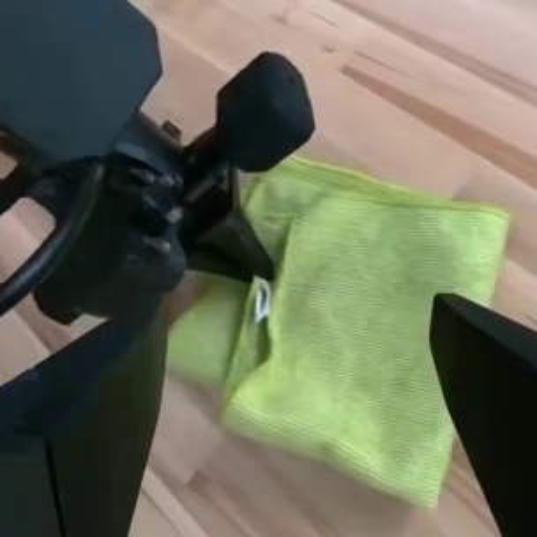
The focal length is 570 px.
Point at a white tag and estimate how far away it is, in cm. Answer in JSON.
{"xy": [262, 313], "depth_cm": 33.1}
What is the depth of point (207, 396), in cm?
33.4
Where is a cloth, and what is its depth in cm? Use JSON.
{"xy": [324, 375], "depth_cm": 31.6}
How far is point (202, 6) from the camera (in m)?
0.44
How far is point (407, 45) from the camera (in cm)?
38.0
